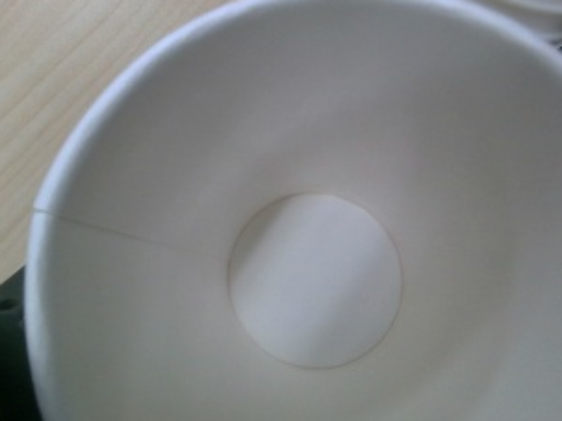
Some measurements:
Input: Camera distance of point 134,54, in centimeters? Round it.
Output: Approximately 16 cm.
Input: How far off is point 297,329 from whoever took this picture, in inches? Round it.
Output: Point 297,329 sits about 6 in away.
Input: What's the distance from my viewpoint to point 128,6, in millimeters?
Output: It's roughly 166 mm from the lens.
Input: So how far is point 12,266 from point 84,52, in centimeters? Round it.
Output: ~9 cm
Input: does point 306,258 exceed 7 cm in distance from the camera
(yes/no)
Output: yes
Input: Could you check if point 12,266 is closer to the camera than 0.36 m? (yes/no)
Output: yes
